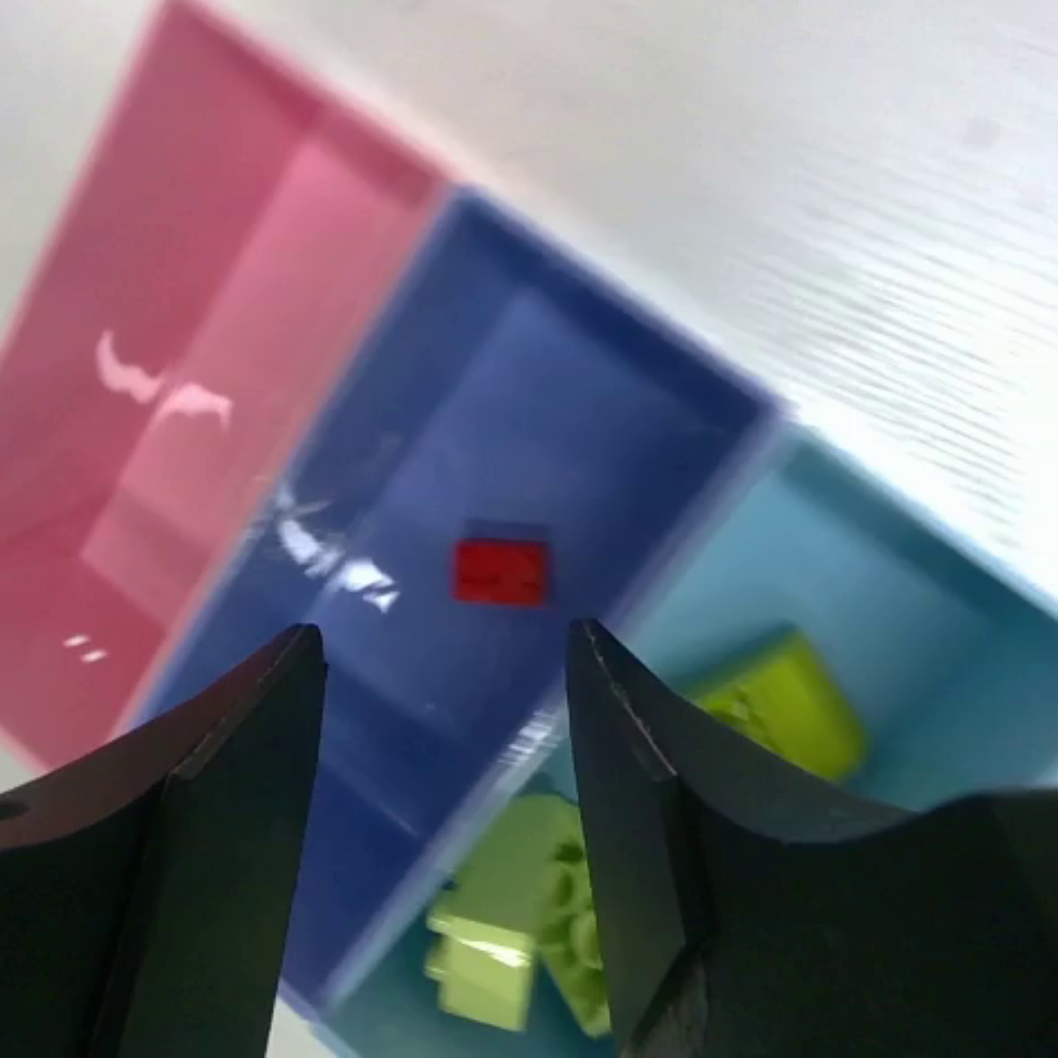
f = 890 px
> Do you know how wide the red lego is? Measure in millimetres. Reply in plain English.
Approximately 17 millimetres.
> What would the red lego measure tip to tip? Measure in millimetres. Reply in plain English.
Probably 25 millimetres.
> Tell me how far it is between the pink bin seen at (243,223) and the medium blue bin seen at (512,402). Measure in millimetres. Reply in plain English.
About 89 millimetres, straight-line.
